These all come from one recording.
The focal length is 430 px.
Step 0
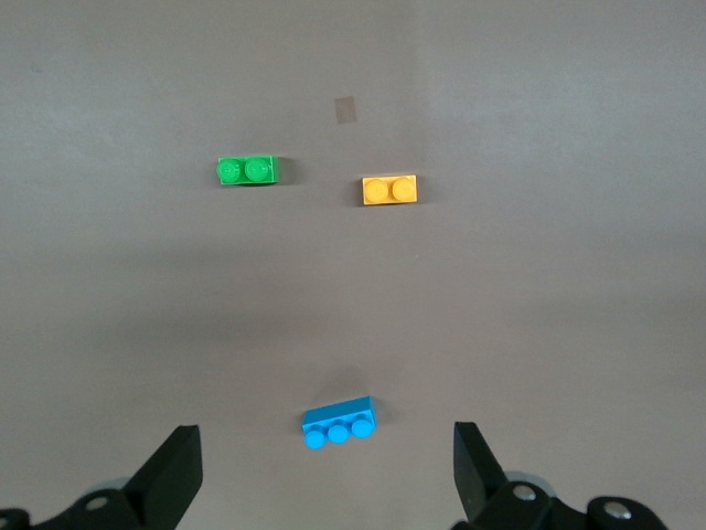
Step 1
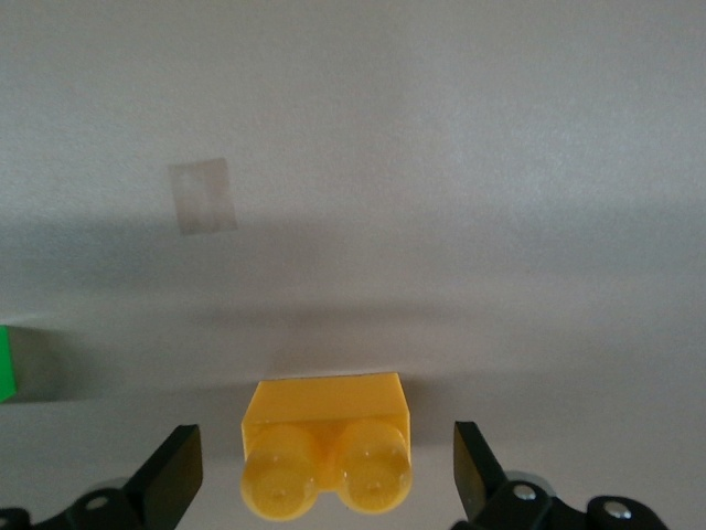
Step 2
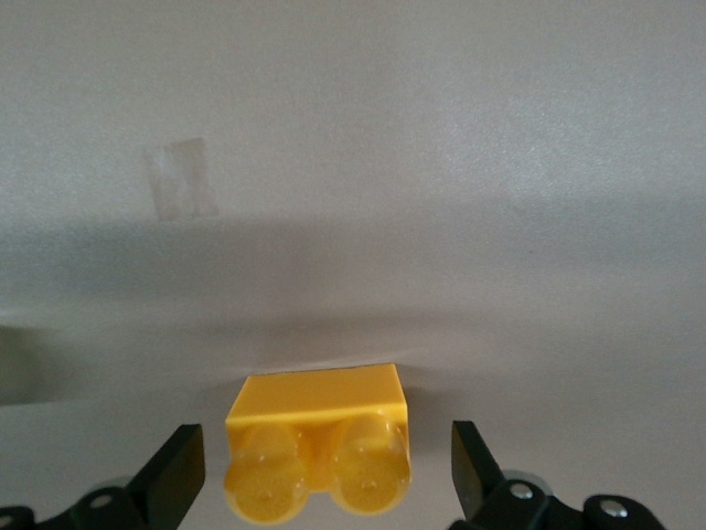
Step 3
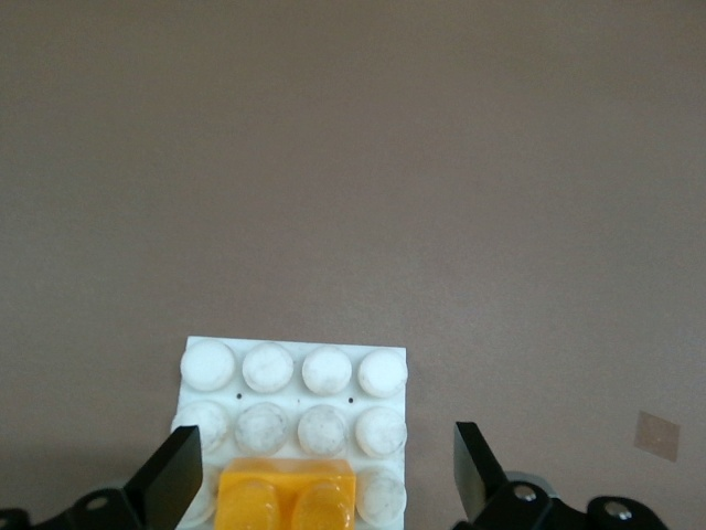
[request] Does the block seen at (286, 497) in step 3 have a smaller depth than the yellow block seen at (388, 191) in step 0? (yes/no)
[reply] Yes
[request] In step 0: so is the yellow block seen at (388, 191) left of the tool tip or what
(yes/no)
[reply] No
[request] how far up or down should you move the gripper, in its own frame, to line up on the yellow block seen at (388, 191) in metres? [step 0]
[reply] Up by 0.124 meters
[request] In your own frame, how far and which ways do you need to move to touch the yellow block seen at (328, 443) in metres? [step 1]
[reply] Left by 0.000 meters, down by 0.003 meters and back by 0.004 meters
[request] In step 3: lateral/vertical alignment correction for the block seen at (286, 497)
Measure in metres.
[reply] Left by 0.021 meters and down by 0.040 meters
